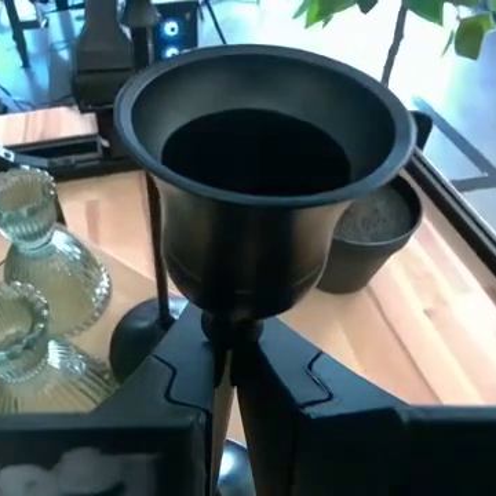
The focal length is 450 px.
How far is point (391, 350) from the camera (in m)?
0.423
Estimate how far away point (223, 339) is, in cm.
8.9
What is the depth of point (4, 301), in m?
0.188
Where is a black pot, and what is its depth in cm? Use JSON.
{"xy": [363, 248], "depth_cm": 38.6}
